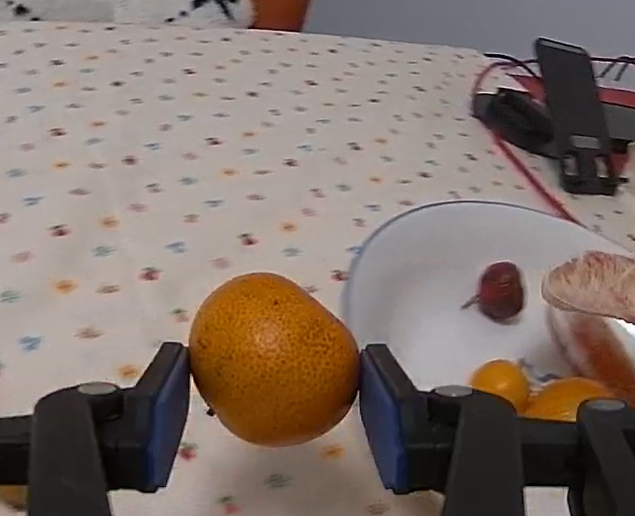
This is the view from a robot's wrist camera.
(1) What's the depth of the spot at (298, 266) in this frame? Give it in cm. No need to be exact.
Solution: Looks like 32 centimeters.
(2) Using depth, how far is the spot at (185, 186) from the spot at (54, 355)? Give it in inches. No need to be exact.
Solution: approx 5 inches
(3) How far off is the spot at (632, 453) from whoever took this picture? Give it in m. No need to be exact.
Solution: I'd say 0.09 meters.
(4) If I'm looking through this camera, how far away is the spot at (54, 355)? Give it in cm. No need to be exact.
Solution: Its depth is about 24 centimeters.
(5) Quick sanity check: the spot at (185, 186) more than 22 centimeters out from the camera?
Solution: Yes.
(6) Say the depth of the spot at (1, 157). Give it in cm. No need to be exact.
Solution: Roughly 32 centimeters from the viewpoint.
